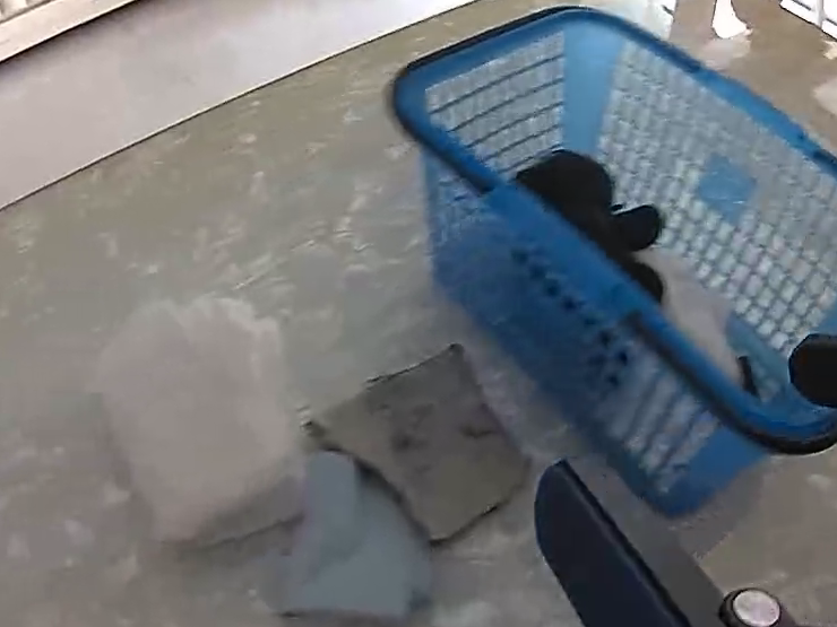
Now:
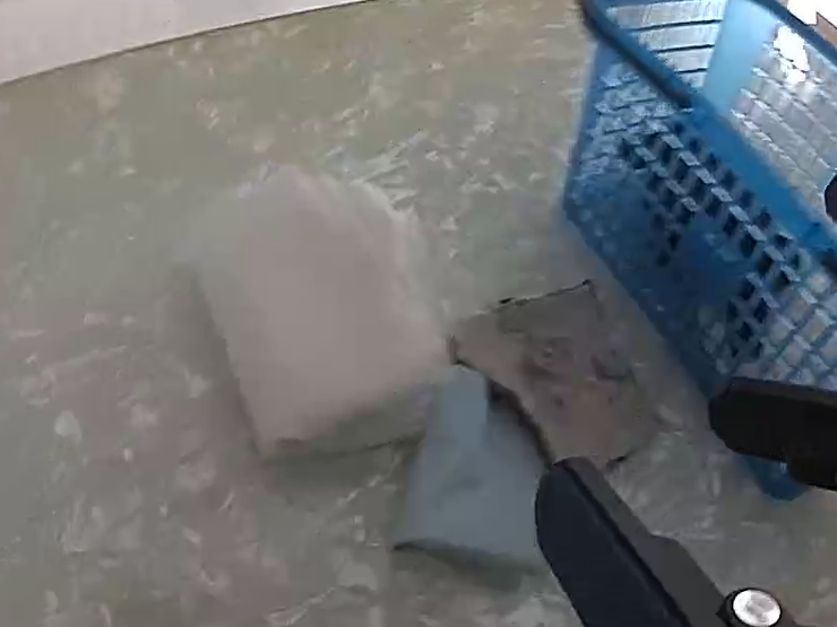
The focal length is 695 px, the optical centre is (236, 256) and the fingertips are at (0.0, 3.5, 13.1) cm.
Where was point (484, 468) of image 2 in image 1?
[354, 539]
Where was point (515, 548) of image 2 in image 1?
[388, 605]
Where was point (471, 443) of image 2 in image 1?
[340, 519]
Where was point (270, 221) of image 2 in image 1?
[149, 352]
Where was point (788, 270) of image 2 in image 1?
[608, 327]
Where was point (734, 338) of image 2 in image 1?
[599, 370]
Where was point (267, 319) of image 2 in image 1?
[152, 440]
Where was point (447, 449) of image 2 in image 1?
[316, 528]
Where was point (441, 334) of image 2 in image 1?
[296, 431]
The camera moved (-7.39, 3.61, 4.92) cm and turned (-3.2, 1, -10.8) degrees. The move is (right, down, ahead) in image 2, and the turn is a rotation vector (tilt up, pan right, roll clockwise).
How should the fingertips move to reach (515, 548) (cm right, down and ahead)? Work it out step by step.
Same point in image 1: (388, 605)
Lens distortion: too large to triangulate
Depth ≈ 24.0 cm
Right of the camera ≈ 11.0 cm
Down from the camera ≈ 11.5 cm
From the fingertips = (right, down, depth) − fingertips = (11.0, 11.5, 24.0) − (0.0, 3.5, 13.1) = (11.0, 8.0, 10.9) cm
Between the fingers? no
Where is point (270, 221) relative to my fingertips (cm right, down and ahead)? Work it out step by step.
Same point in image 1: (149, 352)
Lens distortion: small
Without the rotation = (149, 352) rotated by (3.2, -1, 10.8) degrees = (124, 294)
Parallax in x = 124 − 270 = -146 px
Pixels from centre = 124 − 236 = -112 px
Depth = (focal length × move right − pixels from centre × move ahead) ÷ parallax = (695 × (-7.39) − (-112) × 4.92) ÷ (-146) = (-5136.05 − (-551.04)) ÷ (-146) = -4585.01 ÷ (-146) = 31.4 cm
Right of the camera = (x − centre x) × depth ÷ focal length = (270 − 236) × 31.4 ÷ 695 = 1.5 cm
Down from the camera = (y − centre y) × depth ÷ focal length = (221 − 256) × 31.4 ÷ 695 = -1.6 cm
From the fingertips = (right, down, depth) − fingertips = (1.5, -1.6, 31.4) − (0.0, 3.5, 13.1) = (1.5, -5.1, 18.3) cm
Between the fingers? no
